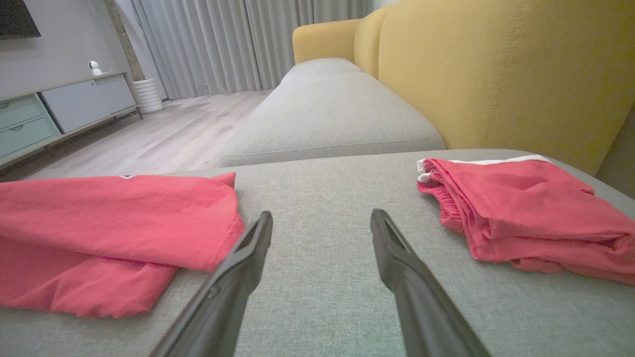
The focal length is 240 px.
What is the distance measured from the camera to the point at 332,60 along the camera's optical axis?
2.102m

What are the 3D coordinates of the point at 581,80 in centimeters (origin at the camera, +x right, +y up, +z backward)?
(45.8, 20.7, -39.7)

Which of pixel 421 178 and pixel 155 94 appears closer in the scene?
pixel 421 178

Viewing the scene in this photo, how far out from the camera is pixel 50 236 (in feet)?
0.653

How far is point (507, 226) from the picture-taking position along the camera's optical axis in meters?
0.170

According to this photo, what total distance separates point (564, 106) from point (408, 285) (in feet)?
1.913

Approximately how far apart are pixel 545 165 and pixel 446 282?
196mm

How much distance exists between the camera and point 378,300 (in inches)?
6.79

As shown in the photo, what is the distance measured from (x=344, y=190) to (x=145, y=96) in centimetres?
341.2

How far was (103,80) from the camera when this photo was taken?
85.04 inches

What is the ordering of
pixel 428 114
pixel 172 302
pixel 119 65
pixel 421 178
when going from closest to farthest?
pixel 172 302 < pixel 421 178 < pixel 428 114 < pixel 119 65

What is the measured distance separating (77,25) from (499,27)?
136.06 inches

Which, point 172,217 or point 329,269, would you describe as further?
point 172,217

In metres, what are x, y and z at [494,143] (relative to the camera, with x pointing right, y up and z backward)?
(0.360, 0.112, -0.489)

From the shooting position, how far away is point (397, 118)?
61.1 centimetres

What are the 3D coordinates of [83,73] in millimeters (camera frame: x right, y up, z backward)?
(-2258, 1205, -2232)

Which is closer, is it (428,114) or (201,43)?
(428,114)

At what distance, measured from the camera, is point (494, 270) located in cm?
18.4

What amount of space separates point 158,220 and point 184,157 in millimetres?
1502

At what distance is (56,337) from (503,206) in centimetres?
34.9

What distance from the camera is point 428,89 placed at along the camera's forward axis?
686 mm

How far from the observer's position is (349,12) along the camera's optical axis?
3.022m

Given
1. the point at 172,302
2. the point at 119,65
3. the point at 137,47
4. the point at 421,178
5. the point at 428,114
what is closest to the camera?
the point at 172,302
